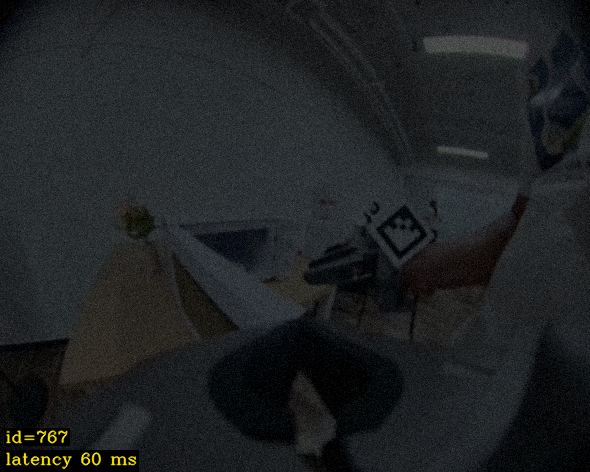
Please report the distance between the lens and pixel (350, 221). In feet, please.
The camera depth at pixel (350, 221) is 9.1 ft.

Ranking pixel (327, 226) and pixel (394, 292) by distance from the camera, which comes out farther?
Depth comparison of pixel (327, 226) and pixel (394, 292): the farther is pixel (327, 226).

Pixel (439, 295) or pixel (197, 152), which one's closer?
Of pixel (439, 295) and pixel (197, 152), the one nearer the lens is pixel (197, 152).

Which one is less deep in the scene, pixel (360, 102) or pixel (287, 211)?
Of pixel (360, 102) and pixel (287, 211), the lower depth value goes to pixel (287, 211).

